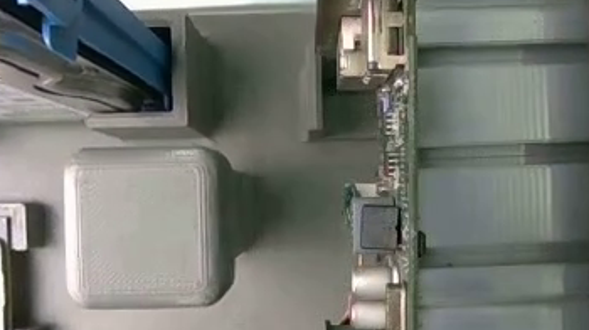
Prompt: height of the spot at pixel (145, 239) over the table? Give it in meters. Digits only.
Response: 0.142

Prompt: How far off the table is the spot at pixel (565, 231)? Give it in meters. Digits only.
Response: 0.000

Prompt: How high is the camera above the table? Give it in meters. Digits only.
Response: 0.260

